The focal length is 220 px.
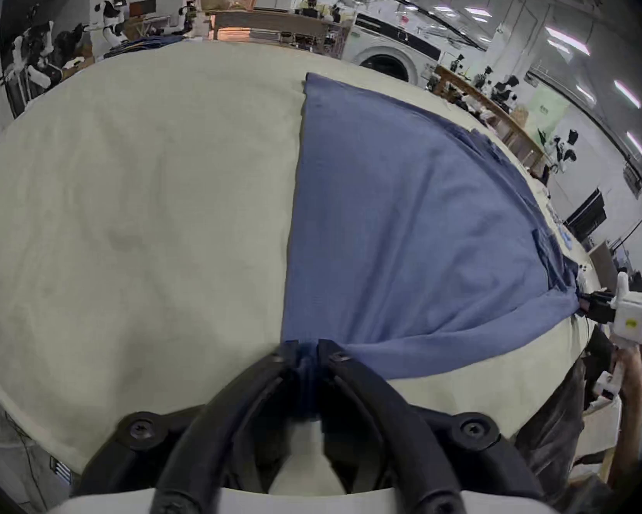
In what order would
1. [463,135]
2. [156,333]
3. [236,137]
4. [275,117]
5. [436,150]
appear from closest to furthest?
[156,333]
[236,137]
[275,117]
[436,150]
[463,135]

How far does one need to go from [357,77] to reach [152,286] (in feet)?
2.114

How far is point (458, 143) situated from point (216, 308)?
47.0cm

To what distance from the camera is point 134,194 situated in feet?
0.385

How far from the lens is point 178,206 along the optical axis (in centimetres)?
12.6

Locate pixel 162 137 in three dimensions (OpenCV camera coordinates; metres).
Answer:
(-0.150, -0.112, 0.152)

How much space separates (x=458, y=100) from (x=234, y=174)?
582.9 cm

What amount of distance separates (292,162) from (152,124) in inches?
6.42

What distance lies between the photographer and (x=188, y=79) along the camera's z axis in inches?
9.12

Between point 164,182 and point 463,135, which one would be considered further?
point 463,135

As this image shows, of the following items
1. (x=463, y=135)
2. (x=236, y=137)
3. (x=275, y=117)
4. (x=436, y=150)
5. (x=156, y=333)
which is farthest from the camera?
(x=463, y=135)

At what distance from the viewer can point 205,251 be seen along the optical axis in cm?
11.9

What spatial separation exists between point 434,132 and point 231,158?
0.341m

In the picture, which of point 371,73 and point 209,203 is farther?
point 371,73

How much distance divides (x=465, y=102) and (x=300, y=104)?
18.493ft

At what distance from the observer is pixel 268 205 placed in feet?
0.501

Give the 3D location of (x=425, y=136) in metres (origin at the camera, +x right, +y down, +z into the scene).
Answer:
(0.169, -0.187, 0.290)

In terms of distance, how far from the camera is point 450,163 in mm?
273

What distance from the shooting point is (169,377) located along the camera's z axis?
3.36 inches

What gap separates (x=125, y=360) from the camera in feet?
0.255

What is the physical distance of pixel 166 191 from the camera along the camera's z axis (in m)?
0.128

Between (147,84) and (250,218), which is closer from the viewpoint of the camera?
(250,218)

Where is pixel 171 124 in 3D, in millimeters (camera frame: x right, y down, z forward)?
(-154, -136, 164)
